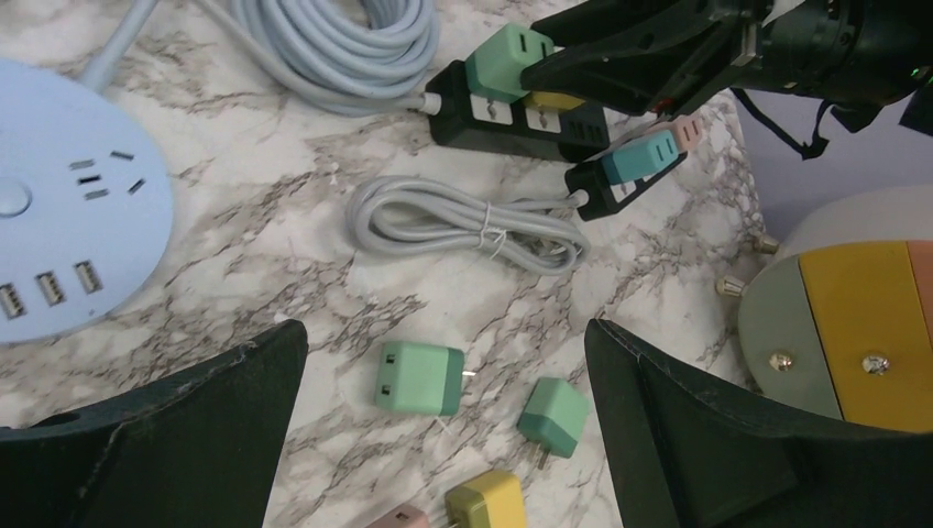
position of the green plug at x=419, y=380 wrt camera, x right, y down, z forward, units mm?
(-30, 64, 277)
Express the round blue power strip's location in a fingertip-centered frame whose axes match the camera (x right, y down, z forward). Units: mm.
(-149, -52, 42)
